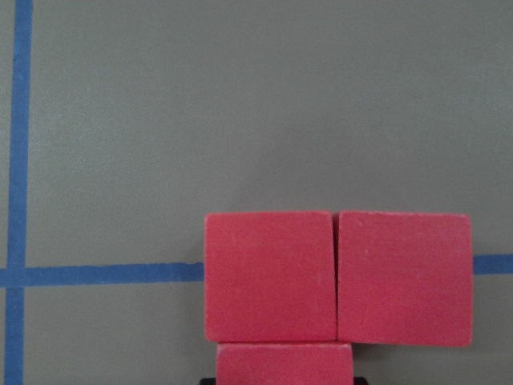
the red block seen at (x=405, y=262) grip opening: 5.1 cm
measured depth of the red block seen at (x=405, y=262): 14.5 cm
